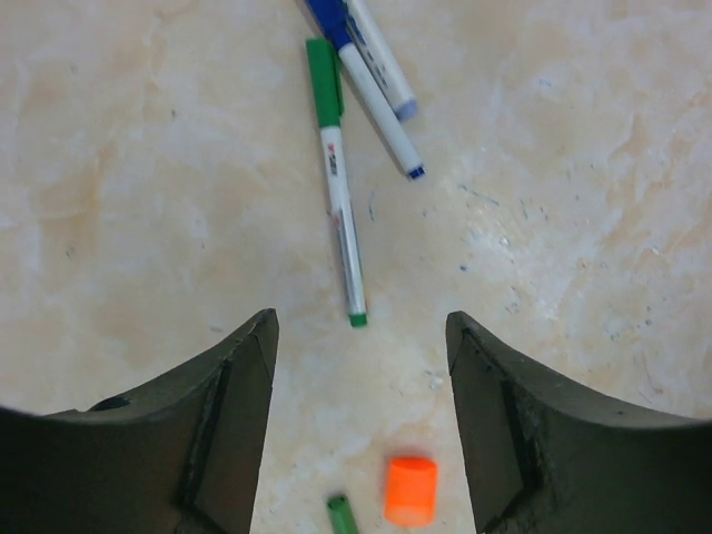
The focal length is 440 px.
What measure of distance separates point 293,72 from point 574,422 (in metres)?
0.20

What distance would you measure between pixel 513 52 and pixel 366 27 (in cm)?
7.6

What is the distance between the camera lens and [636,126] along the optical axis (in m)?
0.23

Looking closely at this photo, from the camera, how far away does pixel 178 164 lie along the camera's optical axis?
0.712ft

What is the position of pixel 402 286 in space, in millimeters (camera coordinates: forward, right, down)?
(229, 21, 10)

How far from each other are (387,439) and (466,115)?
177 mm

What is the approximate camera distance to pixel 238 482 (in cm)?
10.2

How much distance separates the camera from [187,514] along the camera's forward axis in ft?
0.25

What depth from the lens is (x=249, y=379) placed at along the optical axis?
0.370 ft

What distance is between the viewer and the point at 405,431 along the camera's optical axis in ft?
0.78

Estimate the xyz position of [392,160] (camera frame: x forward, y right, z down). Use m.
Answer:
(0.222, 0.016, -0.055)

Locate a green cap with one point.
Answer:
(343, 518)

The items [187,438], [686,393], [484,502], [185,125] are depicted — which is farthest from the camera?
[686,393]

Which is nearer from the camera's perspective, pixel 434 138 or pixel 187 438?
pixel 187 438

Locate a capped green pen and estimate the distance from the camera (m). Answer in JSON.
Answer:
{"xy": [337, 190], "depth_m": 0.217}

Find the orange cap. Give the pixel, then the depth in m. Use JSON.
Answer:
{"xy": [411, 491], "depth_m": 0.229}

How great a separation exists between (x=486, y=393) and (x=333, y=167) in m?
0.14

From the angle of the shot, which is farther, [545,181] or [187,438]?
[545,181]

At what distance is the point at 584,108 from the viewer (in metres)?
0.22

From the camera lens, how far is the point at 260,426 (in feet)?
0.41
